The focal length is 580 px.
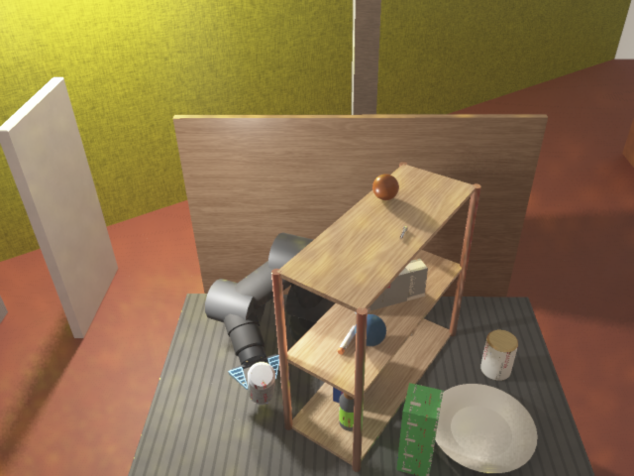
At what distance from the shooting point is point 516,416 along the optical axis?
135.2 centimetres

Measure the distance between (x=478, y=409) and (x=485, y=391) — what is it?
0.161 ft

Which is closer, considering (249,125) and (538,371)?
(538,371)

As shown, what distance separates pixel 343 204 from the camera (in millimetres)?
1766

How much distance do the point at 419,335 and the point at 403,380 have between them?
16.3 centimetres

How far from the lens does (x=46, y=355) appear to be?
2.599 metres

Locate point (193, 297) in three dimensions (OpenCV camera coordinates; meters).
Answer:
(-0.365, 0.177, 1.722)

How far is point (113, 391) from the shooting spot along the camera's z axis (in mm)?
2431

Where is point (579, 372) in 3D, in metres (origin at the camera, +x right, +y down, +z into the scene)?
(1.107, 0.567, 2.461)

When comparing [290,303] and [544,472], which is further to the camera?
[290,303]

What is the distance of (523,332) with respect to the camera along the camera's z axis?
1.582 metres

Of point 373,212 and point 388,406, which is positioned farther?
point 388,406

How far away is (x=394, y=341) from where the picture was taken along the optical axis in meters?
1.242

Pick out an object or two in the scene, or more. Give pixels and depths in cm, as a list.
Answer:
- jar (261, 383): 126.1 cm
- ball (374, 330): 119.1 cm
- box (418, 429): 116.0 cm
- can (499, 354): 139.5 cm

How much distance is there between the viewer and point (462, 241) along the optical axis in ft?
6.003

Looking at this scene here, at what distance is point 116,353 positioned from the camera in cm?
260.0

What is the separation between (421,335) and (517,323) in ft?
0.911

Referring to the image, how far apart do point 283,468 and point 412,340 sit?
489 mm
